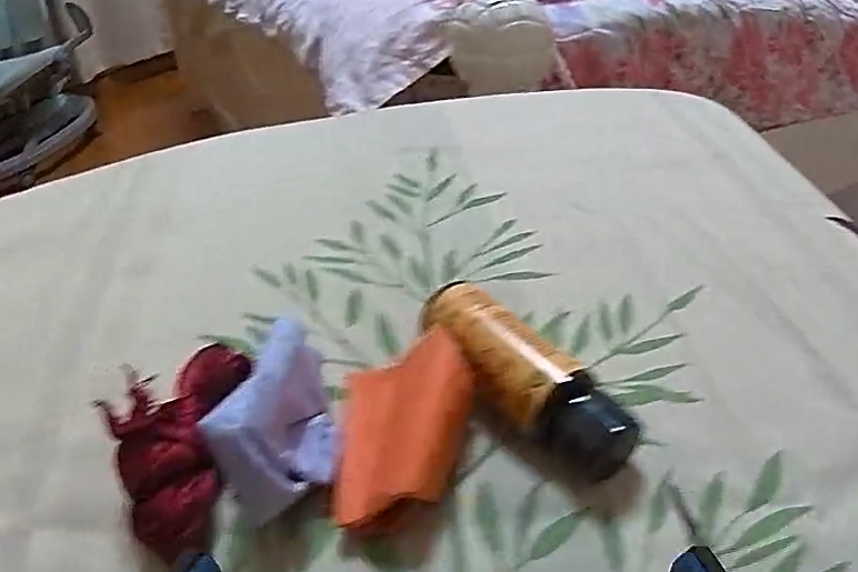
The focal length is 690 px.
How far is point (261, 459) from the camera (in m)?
0.152
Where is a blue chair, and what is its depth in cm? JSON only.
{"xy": [13, 54], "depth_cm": 184.5}
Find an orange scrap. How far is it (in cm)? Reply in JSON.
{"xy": [397, 443], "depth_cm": 16.6}
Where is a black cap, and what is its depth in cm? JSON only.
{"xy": [589, 428], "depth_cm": 16.7}
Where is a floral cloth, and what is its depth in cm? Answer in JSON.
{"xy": [2, 288], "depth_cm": 26.4}
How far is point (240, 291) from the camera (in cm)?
24.4
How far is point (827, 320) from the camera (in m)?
0.218
